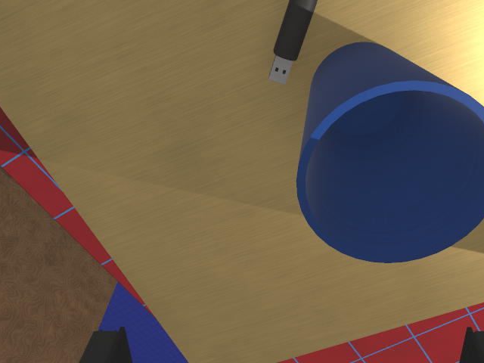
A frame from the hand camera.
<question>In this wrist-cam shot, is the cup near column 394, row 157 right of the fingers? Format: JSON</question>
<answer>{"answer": true}</answer>
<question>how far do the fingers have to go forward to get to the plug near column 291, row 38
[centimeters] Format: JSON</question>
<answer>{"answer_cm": 13.3}</answer>
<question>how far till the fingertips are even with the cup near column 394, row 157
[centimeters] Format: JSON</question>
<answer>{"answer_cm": 11.8}</answer>
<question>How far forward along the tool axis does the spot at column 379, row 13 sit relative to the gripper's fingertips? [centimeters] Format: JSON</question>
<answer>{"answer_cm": 14.7}</answer>
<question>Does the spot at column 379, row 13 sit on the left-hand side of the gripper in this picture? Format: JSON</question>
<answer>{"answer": false}</answer>
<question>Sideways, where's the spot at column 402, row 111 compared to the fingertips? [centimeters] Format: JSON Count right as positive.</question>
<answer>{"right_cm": 5.3}</answer>
